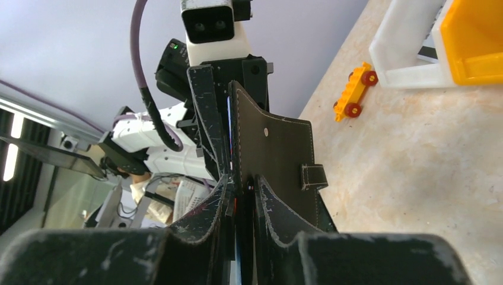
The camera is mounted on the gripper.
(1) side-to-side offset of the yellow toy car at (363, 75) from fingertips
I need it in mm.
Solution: right: 209
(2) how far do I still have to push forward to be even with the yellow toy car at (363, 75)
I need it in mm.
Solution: 314
